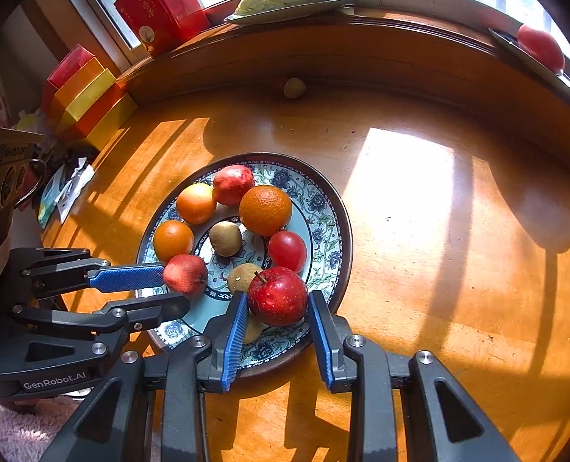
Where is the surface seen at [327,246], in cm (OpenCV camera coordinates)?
(2.8, 1.0, 15.1)

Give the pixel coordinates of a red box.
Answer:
[157, 17]

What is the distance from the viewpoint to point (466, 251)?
0.433ft

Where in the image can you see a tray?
[523,54]

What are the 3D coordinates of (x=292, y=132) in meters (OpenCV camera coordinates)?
(0.008, -0.102, 0.226)

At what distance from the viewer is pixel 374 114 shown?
0.697 ft

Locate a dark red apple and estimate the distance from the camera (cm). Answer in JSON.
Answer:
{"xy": [276, 297], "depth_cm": 10.7}

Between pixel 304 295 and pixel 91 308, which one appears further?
pixel 91 308

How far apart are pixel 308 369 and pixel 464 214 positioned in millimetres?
162

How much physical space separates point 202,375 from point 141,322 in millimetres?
61

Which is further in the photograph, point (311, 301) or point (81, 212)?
point (81, 212)

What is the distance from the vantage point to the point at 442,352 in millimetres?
109

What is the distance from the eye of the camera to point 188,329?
0.151m

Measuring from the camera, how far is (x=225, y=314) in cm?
9.7

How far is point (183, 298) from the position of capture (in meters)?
0.126

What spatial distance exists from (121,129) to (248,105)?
36.9 centimetres

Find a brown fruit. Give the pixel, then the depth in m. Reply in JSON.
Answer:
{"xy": [242, 278], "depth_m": 0.136}

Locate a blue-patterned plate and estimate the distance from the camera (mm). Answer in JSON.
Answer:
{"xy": [349, 232], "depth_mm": 139}

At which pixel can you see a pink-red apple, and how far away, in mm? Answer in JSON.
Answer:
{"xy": [186, 274], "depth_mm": 142}

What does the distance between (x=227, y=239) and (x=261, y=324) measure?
6.2 centimetres

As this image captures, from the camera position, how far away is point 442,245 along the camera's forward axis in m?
0.140

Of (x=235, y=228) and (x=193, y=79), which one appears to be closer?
(x=235, y=228)

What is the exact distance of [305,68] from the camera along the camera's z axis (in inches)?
9.94
